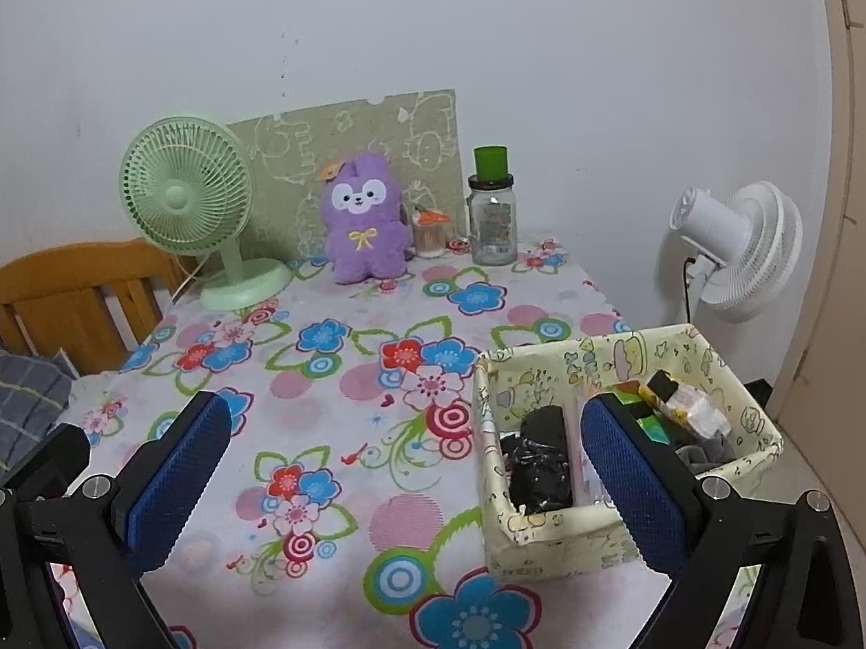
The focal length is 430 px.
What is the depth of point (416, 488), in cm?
31.9
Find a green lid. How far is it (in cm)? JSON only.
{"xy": [491, 163], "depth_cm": 61.5}
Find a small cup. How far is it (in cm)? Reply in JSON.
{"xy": [431, 232], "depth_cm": 71.6}
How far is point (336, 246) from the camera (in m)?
0.677
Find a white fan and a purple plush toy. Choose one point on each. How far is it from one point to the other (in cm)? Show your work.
White fan: pixel (738, 245), depth ≈ 60.2 cm
Purple plush toy: pixel (365, 219), depth ≈ 66.8 cm
Difference in the image plane ≈ 67.8 cm
Depth difference = 66.8 - 60.2 = 6.6 cm
Distance = sqrt(difference in the image plane^2 + depth difference^2) = sqrt(67.8^2 + 6.6^2) = 68.1 cm
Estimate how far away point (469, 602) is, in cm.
22.0
